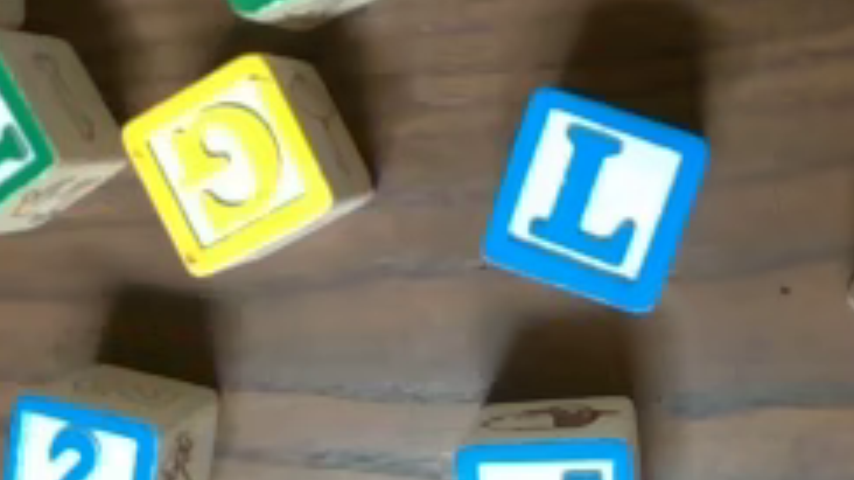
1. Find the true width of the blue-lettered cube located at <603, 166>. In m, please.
0.030
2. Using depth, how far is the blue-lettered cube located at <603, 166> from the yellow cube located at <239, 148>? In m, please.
0.062
